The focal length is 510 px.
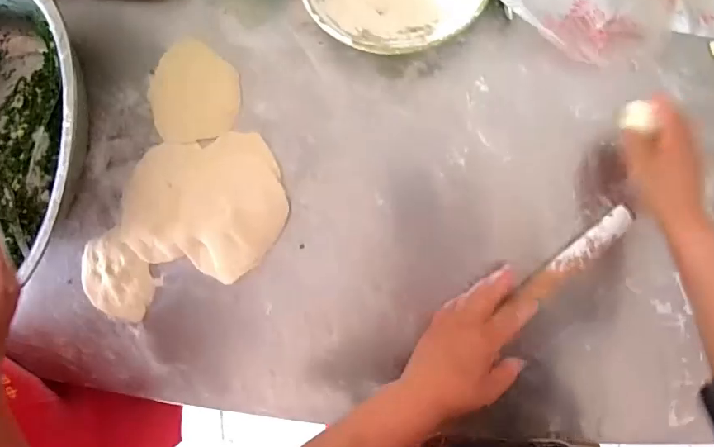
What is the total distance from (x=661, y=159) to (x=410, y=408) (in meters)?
0.306

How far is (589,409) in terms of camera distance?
49.5 cm

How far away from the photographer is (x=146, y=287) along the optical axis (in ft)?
1.732

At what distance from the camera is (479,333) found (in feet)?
1.365

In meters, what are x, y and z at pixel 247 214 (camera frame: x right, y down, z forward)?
(-0.110, -0.010, 0.506)

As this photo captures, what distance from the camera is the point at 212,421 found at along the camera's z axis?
1459 mm

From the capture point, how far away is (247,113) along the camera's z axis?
50.2 centimetres

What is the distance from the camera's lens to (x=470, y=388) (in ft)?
1.252

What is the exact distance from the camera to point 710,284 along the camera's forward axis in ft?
1.070

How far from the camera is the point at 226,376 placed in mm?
532

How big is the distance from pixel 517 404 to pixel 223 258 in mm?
352

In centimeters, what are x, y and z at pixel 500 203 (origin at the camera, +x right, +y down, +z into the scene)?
(14.1, -2.2, 48.8)

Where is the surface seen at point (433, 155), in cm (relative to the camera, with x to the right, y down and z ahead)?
(7.3, -6.8, 49.1)

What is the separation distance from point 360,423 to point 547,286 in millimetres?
228

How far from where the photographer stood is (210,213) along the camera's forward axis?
0.508 m
